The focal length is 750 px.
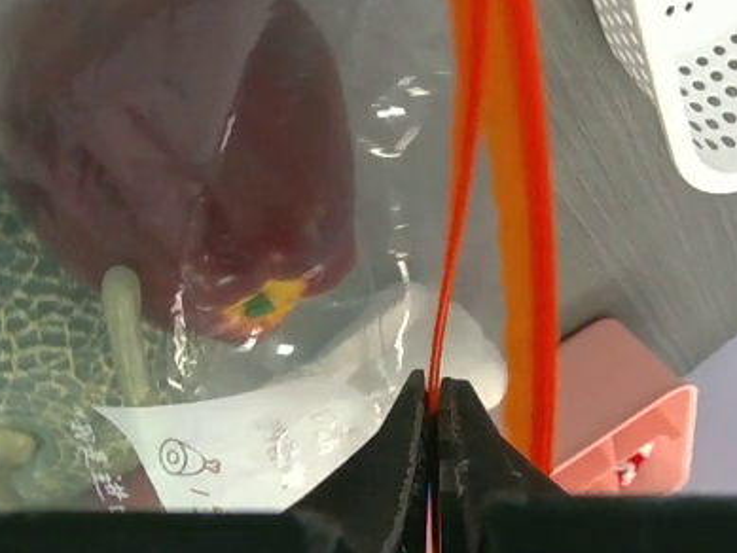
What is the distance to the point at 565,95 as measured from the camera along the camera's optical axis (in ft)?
1.208

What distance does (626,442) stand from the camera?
0.579m

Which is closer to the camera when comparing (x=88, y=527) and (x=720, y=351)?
(x=88, y=527)

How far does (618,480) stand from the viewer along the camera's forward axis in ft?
2.009

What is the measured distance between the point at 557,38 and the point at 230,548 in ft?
1.131

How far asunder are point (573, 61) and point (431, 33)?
3.26 inches

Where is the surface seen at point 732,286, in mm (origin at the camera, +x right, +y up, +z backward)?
(313, -8, -609)

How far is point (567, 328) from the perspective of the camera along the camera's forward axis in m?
0.527

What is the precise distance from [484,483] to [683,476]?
62.3 cm

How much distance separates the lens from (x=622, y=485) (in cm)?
63.6

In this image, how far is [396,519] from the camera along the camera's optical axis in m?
0.081

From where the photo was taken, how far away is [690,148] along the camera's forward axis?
0.960 feet

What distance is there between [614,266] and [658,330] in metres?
0.134

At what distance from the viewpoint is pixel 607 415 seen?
0.484 meters

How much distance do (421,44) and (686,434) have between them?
1.306 ft

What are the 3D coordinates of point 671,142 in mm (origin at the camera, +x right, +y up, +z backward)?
(121, 54, -287)

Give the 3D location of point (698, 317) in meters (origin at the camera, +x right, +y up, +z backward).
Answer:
(0.287, -0.035, -0.620)

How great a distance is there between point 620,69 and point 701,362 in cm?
42.8

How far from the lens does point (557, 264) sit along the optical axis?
467mm
